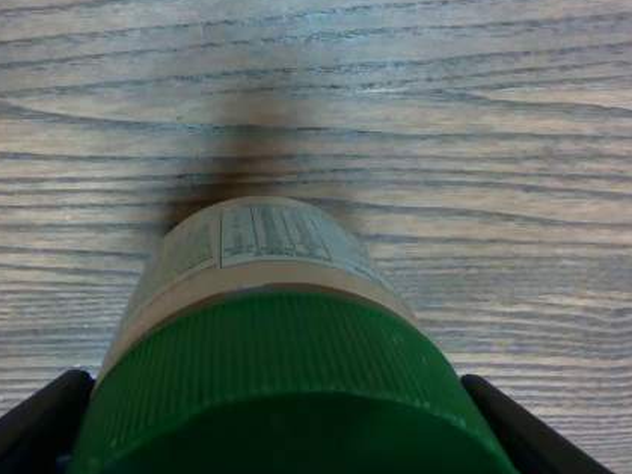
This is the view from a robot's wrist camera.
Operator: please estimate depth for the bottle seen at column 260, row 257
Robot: About 8.7 centimeters.
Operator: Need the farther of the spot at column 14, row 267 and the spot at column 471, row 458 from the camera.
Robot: That would be the spot at column 14, row 267.
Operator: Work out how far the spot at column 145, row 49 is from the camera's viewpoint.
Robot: Looks like 13.5 centimeters.
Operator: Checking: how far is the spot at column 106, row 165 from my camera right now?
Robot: Estimated at 14.2 centimeters.
